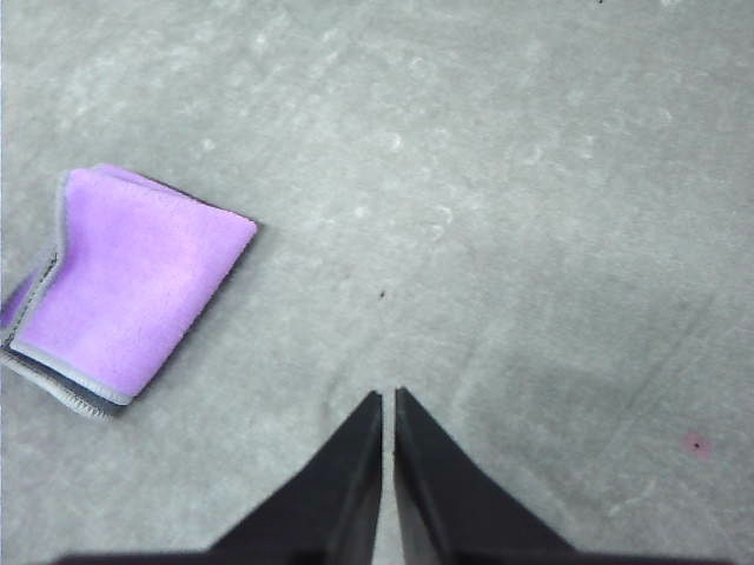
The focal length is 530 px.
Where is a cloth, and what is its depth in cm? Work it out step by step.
Pixel: (124, 284)
Edge pixels: (64, 405), (168, 187)
Size in pixels = sqrt((168 - 64)**2 + (405 - 187)**2) = 242 px
Actual size ~ 13.6 cm
Depth = focal length * actual size / size in pixels = 530 * 13.6 / 242 = 29.8 cm
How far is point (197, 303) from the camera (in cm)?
29.4
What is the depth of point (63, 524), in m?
0.266
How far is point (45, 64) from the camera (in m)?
0.439
